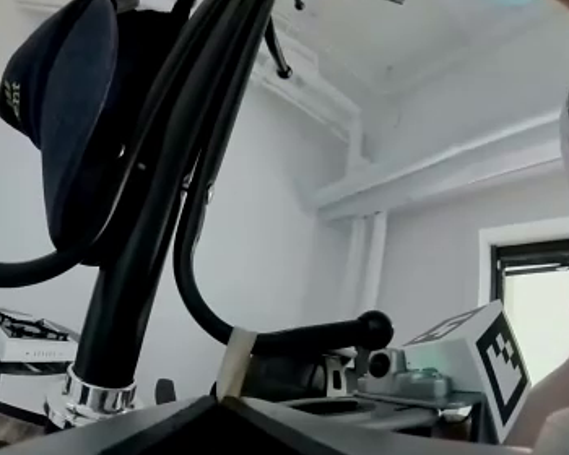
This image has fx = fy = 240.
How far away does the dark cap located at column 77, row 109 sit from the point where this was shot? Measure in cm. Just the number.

6.7

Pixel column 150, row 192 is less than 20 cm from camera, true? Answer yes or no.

Yes.

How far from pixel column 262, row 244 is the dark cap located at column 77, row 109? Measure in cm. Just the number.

172.6

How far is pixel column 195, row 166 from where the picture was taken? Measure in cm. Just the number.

12.9

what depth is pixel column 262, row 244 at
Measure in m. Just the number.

1.782

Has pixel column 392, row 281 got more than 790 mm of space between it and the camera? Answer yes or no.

Yes.

